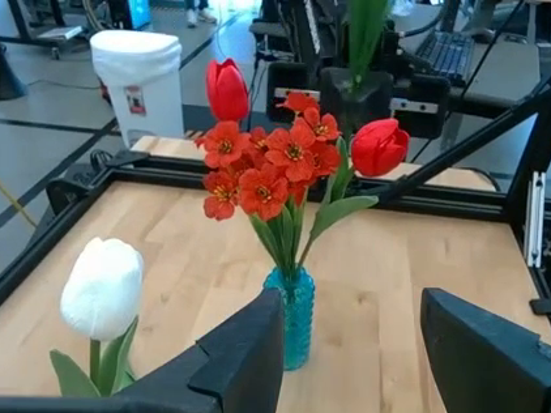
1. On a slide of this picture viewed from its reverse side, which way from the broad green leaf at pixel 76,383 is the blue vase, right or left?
Left
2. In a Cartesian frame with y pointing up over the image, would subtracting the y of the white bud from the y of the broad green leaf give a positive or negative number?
Negative
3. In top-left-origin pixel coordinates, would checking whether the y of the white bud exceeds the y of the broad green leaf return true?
No
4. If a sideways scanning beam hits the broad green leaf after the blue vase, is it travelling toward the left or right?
Left
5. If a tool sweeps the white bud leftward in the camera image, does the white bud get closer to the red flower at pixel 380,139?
No
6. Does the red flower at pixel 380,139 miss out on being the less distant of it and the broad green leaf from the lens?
Yes
